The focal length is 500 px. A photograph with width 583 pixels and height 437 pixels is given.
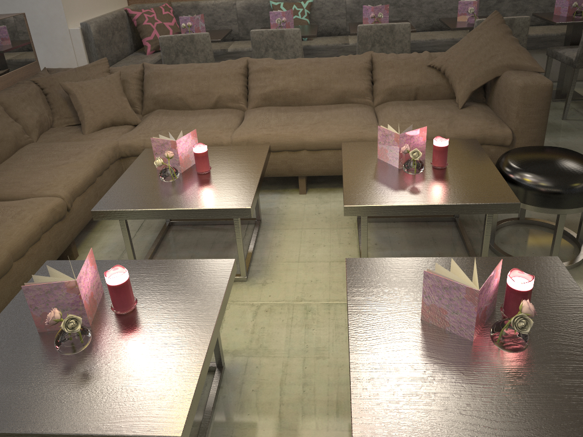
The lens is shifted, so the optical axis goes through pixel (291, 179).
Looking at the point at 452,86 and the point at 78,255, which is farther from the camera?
the point at 452,86

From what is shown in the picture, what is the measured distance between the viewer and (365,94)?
3.09 meters

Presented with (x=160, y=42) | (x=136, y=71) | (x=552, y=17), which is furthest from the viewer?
(x=552, y=17)

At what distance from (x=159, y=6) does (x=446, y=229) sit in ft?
11.8

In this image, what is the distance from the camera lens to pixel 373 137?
2.70 meters

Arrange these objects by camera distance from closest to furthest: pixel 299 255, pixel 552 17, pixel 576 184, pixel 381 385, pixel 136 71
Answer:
pixel 381 385, pixel 576 184, pixel 299 255, pixel 136 71, pixel 552 17

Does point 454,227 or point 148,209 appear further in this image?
point 454,227

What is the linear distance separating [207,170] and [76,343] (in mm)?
1104

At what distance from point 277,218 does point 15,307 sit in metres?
1.43

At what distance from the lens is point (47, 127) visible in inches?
119

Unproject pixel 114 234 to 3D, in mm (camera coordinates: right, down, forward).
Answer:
(-936, 295, 2657)

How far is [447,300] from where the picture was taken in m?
1.27

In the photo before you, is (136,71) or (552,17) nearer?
(136,71)

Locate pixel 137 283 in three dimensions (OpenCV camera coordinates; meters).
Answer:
(-0.48, 0.33, 1.57)

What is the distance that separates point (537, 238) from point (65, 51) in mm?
3646

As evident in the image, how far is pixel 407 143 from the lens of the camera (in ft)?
7.16

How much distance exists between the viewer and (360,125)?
9.10ft

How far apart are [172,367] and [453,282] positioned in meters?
0.72

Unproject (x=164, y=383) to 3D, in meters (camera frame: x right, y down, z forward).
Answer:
(-0.30, 0.49, 1.21)

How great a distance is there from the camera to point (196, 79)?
316 cm

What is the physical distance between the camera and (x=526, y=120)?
260 cm

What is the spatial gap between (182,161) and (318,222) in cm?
79

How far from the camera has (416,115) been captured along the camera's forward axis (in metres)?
2.84
